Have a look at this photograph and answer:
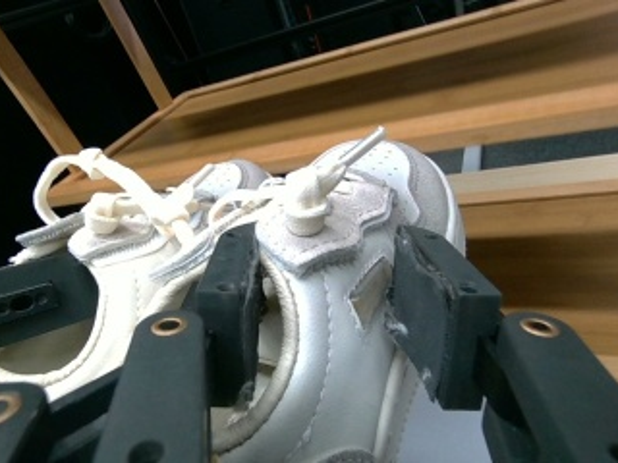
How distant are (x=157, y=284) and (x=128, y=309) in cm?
1.1

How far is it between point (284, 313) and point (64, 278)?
0.082 metres

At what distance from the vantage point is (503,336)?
6.9 centimetres

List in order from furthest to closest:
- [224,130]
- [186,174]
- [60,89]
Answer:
1. [60,89]
2. [224,130]
3. [186,174]

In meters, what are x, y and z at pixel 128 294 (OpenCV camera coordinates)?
(-0.054, 0.019, 0.123)

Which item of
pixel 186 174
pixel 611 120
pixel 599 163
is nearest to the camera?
pixel 611 120

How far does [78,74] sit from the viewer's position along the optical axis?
131.8cm

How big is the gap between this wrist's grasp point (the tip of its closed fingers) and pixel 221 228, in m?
0.031

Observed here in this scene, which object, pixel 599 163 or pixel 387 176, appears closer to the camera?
pixel 387 176

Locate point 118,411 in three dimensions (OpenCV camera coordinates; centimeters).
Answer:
(-2.4, 2.2, 5.1)

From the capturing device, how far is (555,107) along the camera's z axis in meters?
0.182

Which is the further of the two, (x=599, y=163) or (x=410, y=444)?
(x=599, y=163)

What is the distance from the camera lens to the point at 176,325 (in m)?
0.071

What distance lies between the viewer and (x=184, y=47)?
1.464m

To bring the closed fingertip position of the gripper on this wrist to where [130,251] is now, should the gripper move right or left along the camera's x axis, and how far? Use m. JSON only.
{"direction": "left", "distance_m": 0.062}

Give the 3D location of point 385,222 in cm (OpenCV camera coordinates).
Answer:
(2.0, -0.2, 11.3)

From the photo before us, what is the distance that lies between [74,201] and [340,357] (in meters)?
0.305

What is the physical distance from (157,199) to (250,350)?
8.0cm

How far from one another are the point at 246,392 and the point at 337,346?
20 mm

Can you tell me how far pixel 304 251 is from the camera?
0.291 ft

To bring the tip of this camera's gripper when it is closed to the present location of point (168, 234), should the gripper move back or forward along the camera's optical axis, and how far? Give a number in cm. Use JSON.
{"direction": "forward", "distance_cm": 2.3}

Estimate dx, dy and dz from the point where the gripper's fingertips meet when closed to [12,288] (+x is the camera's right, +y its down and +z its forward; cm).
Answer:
(-8.8, 1.0, 0.2)

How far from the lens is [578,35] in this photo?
25.2 cm

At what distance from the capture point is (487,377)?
0.071 meters

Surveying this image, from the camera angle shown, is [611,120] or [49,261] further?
[611,120]

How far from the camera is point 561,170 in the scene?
1.506 ft

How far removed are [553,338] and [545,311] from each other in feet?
0.952
